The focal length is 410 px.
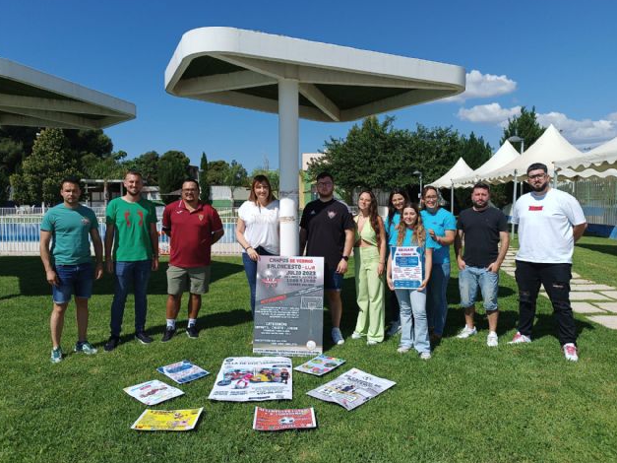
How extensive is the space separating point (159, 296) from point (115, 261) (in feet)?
9.63

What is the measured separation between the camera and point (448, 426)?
301 centimetres

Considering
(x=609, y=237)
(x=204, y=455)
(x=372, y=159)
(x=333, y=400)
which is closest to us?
(x=204, y=455)

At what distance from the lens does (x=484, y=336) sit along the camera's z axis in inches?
196

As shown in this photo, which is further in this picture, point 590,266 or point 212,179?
point 212,179

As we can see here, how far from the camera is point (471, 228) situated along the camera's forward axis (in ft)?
15.6

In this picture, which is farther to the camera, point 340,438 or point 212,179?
point 212,179

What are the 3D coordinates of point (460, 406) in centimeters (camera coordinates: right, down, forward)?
(121, 140, 330)

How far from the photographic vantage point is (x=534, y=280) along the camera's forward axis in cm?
458

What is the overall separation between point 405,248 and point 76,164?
146 feet

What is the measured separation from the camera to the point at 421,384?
369cm

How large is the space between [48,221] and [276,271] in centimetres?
240

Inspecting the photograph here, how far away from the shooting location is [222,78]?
235 inches

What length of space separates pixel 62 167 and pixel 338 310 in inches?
1633

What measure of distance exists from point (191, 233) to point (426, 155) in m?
30.4

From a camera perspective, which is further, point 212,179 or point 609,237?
point 212,179

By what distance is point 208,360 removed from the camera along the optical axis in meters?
4.29

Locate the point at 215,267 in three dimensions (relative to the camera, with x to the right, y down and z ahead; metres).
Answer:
(-2.43, 0.94, 10.73)

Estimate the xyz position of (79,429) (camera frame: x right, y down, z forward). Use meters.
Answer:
(-1.64, 1.42, 2.95)

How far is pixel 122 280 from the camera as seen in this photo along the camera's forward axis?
15.3 feet

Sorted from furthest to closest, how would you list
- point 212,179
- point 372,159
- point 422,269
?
point 212,179, point 372,159, point 422,269

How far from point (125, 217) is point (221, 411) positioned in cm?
251

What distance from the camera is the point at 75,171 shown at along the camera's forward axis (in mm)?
39819
